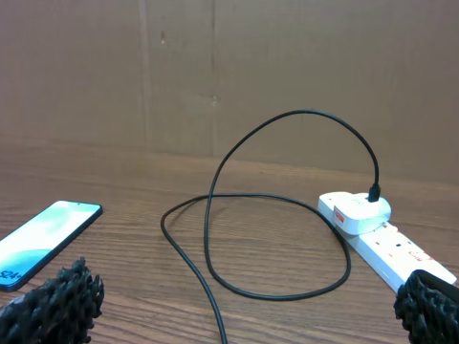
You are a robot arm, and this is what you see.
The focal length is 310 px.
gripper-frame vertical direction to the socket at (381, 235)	down
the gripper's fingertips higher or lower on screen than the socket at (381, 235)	lower
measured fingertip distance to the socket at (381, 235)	32.8 centimetres
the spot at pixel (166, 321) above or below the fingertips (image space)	below
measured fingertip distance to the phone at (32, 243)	39.0 centimetres
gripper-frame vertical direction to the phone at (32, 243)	down
